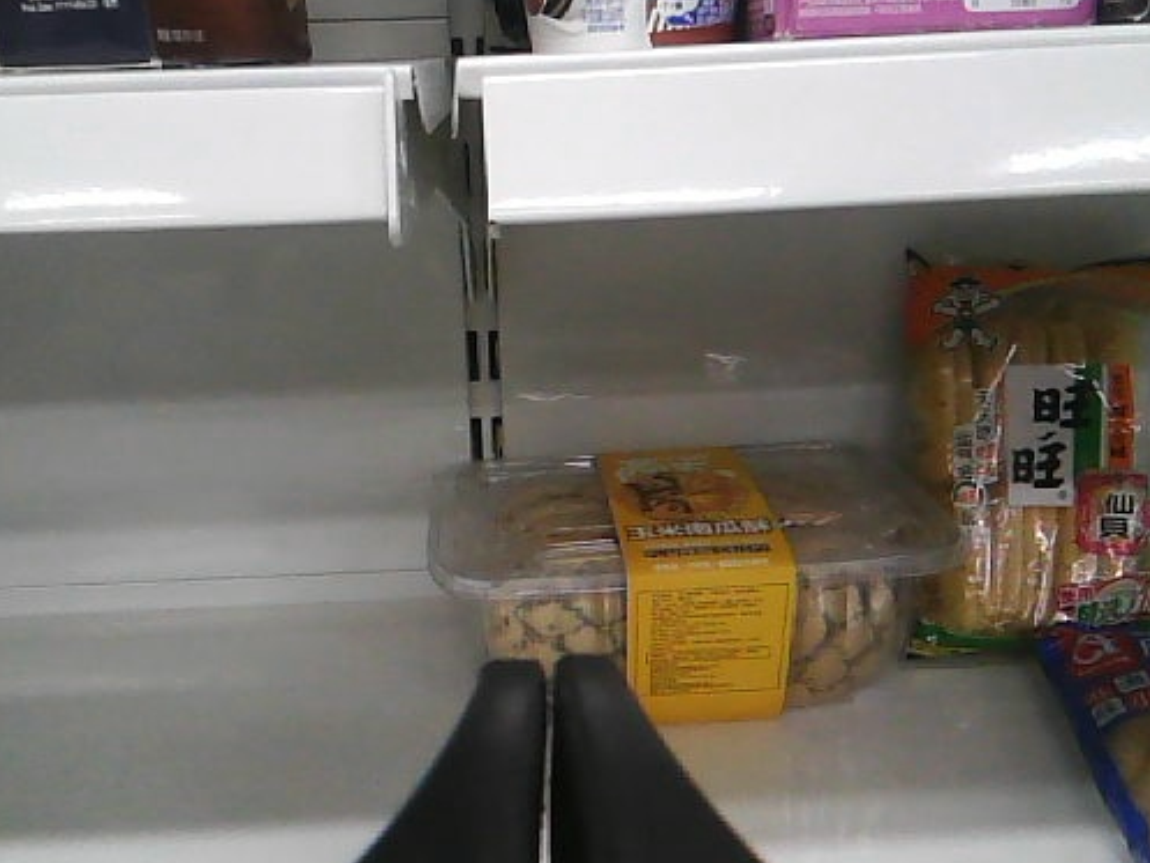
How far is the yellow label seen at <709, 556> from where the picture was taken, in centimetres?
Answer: Somewhere near 49.2 cm.
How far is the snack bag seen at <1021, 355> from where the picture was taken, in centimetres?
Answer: Somewhere near 56.9 cm.
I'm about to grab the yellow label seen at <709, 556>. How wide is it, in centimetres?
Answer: roughly 7.1 cm
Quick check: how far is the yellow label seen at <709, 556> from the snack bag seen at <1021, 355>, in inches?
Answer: roughly 8.1 in
